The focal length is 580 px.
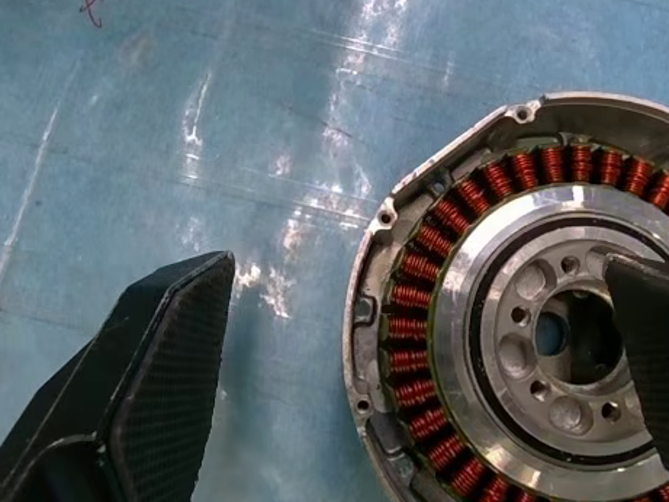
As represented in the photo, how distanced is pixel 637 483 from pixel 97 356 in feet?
0.318

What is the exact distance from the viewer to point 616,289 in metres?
0.096

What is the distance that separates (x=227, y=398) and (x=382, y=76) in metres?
0.087

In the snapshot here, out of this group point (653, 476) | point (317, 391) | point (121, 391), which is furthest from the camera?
point (317, 391)

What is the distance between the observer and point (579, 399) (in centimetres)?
11.0

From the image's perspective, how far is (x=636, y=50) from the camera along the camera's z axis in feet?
0.489

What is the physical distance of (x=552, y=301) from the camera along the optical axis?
0.388ft

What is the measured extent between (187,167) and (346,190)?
1.53 inches

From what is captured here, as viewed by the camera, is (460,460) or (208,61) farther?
(208,61)

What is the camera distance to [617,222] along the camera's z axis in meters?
0.110

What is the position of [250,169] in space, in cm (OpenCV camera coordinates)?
(-2.0, -2.0, 14.1)

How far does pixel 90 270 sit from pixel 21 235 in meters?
0.019

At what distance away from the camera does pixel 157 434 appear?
6.9 centimetres

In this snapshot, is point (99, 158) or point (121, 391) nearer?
point (121, 391)

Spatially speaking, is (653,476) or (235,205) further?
(235,205)

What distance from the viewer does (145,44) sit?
0.470 feet

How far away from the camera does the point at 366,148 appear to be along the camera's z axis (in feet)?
0.468

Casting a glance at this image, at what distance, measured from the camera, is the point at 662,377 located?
83 millimetres

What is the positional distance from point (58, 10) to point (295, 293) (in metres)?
0.093

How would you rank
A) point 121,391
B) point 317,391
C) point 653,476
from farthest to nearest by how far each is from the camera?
point 317,391
point 653,476
point 121,391

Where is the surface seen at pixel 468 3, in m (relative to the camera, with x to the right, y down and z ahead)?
(0.036, -0.066, 0.148)

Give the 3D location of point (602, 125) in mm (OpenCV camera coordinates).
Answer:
(54, -25, 112)

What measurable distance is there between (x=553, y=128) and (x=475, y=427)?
61 mm
